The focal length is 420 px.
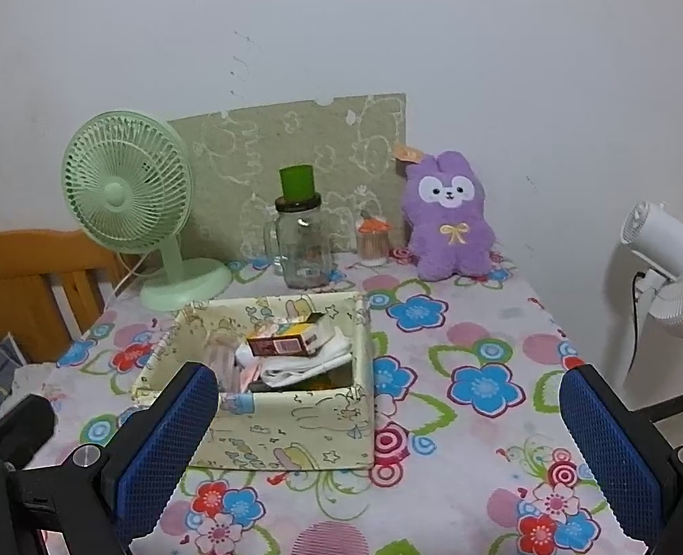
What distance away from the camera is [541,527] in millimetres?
250

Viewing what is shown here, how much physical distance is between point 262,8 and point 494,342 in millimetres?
646

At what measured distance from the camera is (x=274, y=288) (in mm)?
682

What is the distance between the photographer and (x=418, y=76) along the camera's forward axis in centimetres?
64.6

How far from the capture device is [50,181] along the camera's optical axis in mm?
738

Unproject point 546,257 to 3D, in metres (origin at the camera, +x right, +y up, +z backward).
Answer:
(0.420, 0.038, -0.782)

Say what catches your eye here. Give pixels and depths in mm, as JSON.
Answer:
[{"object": "green desk fan", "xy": [131, 198], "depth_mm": 518}, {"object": "purple plush rabbit", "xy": [449, 214], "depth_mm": 624}, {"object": "pale yellow fabric basket", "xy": [283, 426], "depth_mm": 312}, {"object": "white folded cloth", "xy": [303, 360], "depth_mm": 370}, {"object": "green lid", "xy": [298, 183], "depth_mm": 604}]

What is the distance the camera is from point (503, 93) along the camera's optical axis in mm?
649

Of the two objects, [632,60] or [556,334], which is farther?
[632,60]

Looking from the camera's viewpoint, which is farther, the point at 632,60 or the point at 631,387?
the point at 631,387

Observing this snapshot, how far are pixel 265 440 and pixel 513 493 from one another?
208 mm

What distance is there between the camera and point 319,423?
1.011ft

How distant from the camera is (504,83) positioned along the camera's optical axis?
641 millimetres

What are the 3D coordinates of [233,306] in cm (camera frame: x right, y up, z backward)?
(-11.7, -3.2, -43.7)

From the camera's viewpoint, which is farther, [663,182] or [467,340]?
[663,182]

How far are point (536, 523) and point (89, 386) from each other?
0.531m

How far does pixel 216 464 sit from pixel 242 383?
0.083 m

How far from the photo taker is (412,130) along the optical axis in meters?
0.690
